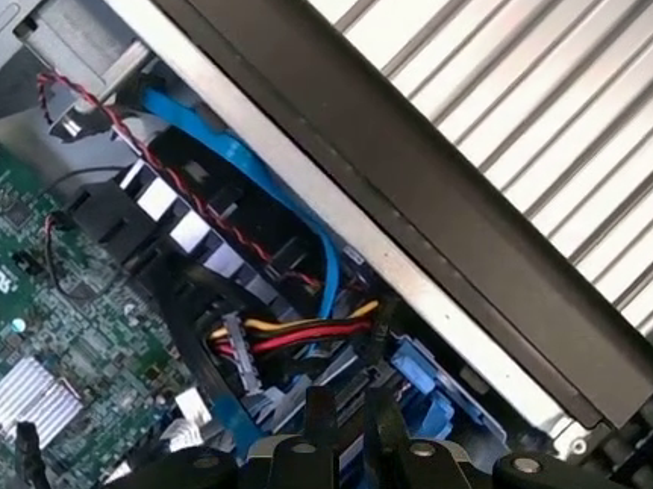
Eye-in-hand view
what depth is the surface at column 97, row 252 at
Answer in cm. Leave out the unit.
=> 34.2
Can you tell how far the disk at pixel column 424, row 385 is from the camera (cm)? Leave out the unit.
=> 20.5
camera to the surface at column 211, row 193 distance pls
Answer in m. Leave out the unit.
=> 0.260
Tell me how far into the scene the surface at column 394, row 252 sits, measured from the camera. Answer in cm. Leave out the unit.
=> 19.5
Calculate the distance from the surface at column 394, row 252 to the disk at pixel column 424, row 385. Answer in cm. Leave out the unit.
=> 4.8
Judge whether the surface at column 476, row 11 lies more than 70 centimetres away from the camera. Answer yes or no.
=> no
